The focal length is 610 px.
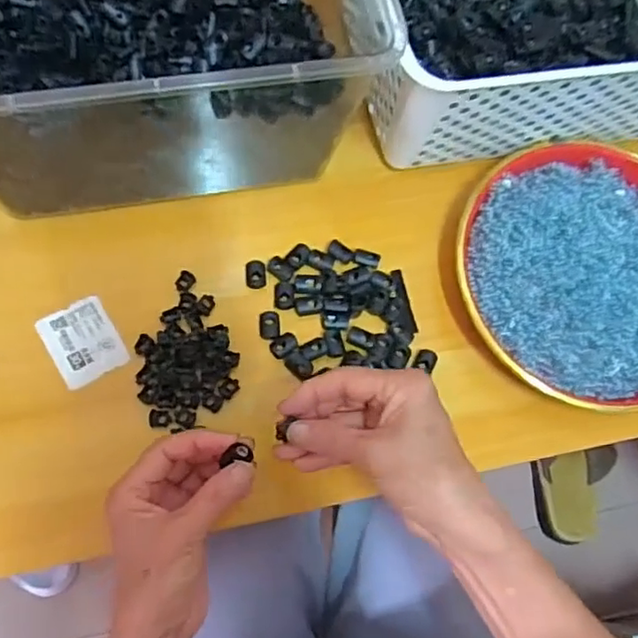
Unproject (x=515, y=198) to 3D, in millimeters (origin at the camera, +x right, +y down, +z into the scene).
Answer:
(152, -89, 511)

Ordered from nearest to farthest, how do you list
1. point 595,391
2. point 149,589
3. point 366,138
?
point 149,589 < point 595,391 < point 366,138

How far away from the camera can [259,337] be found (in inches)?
18.01

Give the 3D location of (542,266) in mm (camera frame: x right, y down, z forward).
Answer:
(171, -35, 494)

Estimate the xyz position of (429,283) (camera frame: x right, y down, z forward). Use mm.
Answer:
(85, -23, 499)

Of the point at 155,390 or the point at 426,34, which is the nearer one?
the point at 155,390

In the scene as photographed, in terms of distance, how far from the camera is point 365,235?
1.642ft

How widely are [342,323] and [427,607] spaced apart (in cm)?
23.2

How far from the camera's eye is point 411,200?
51.8cm

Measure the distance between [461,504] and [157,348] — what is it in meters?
0.242

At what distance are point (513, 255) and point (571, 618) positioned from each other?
0.278 m

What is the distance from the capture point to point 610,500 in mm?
1039

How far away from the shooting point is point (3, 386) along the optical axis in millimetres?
421

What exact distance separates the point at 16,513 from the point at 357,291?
294 millimetres

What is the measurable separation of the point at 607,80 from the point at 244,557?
434mm

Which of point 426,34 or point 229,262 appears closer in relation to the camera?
point 229,262

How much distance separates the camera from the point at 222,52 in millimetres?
487

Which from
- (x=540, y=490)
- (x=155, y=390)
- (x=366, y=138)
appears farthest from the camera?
(x=540, y=490)

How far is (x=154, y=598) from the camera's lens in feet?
0.981

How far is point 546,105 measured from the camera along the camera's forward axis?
0.481m

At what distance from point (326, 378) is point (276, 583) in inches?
8.29

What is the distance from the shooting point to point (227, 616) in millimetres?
440

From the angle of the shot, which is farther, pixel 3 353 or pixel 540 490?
pixel 540 490
